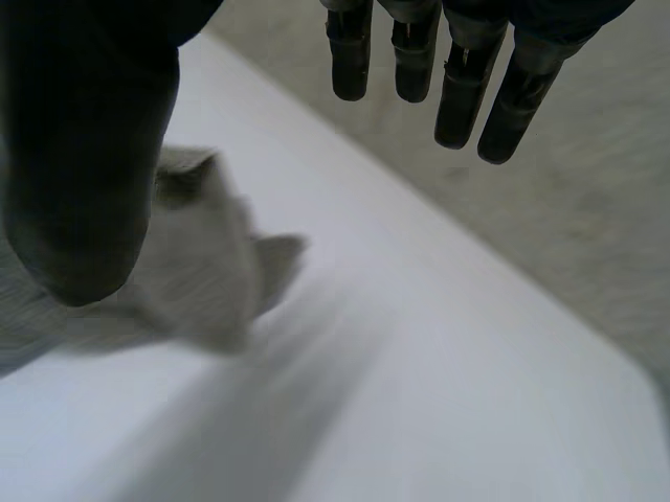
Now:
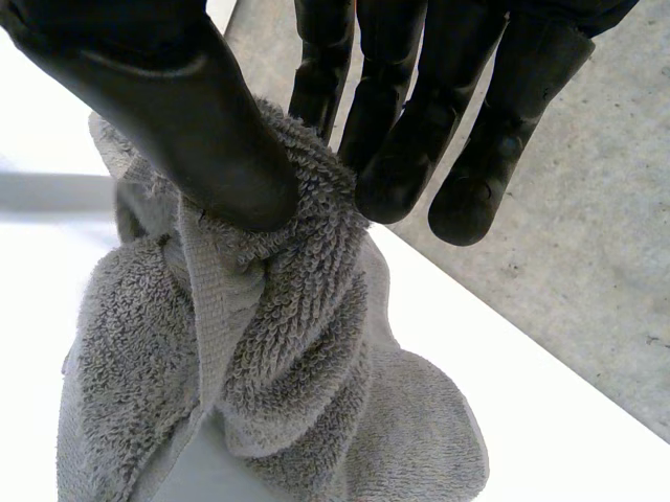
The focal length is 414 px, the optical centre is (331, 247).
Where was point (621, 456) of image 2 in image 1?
[532, 333]
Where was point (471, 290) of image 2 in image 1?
[422, 192]
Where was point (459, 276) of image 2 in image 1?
[411, 180]
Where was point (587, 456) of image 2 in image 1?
[500, 336]
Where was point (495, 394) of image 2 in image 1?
[426, 290]
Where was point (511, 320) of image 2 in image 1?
[457, 220]
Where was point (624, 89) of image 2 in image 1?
out of view
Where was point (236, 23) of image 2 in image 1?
out of view
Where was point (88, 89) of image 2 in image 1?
on the gripper
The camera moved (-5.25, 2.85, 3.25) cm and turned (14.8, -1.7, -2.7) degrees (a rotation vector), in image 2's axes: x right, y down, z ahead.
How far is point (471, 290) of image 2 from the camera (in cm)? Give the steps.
Same point in image 1: (422, 192)
Lens distortion: small
Without the rotation = (422, 192) rotated by (-14.8, 1.7, 2.7) degrees = (435, 304)
Parallax in x = 435 - 471 = -36 px
Pixels from centre = 435 - 331 = 104 px
Depth = (focal length * move right - pixels from centre * move ahead) / parallax = (414 * (-5.25) - 104 * 3.25) / (-36) = (-2173.5 - 338) / (-36) = -2511.5 / (-36) = 69.8 cm
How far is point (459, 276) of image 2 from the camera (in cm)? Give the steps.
Same point in image 1: (411, 180)
Lens distortion: small
Without the rotation = (411, 180) rotated by (-14.8, 1.7, 2.7) degrees = (424, 292)
Parallax in x = 424 - 459 = -35 px
Pixels from centre = 424 - 331 = 93 px
Depth = (focal length * move right - pixels from centre * move ahead) / parallax = (414 * (-5.25) - 93 * 3.25) / (-35) = (-2173.5 - 302.25) / (-35) = -2475.75 / (-35) = 70.7 cm
